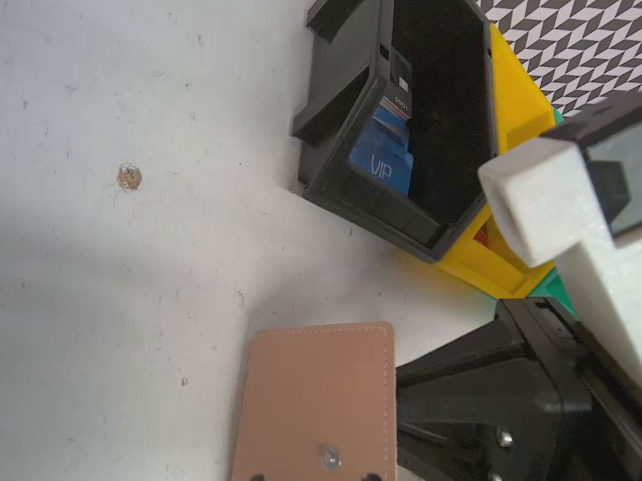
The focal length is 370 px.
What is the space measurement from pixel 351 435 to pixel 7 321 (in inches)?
5.47

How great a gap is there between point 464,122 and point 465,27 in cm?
7.5

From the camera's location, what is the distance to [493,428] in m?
0.145

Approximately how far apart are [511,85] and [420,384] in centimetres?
29.6

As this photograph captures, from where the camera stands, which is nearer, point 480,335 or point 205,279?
point 480,335

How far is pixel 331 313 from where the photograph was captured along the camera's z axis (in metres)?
0.239

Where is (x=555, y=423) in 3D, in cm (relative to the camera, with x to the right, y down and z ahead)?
(7.9, 5.9, 12.6)

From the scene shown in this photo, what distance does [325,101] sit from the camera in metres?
0.226

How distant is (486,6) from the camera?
55.1 centimetres

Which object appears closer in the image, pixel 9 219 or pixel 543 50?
pixel 9 219

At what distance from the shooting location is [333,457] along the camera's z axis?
0.141 meters

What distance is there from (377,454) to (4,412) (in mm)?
138

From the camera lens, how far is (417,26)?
0.309 meters

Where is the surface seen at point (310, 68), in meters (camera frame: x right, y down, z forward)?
(-0.008, -0.117, 0.283)

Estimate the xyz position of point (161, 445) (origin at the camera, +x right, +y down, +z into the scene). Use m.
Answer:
(-0.071, 0.087, 0.153)

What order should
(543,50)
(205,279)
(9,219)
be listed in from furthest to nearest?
(543,50) > (205,279) > (9,219)

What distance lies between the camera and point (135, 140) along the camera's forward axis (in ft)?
0.596

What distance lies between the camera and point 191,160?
20.0 centimetres

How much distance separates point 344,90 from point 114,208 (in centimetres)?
13.5

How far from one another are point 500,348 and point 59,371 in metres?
0.179

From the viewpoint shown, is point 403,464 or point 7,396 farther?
point 403,464

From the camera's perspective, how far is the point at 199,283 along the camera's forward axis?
184mm

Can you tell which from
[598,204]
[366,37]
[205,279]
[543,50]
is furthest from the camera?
[543,50]
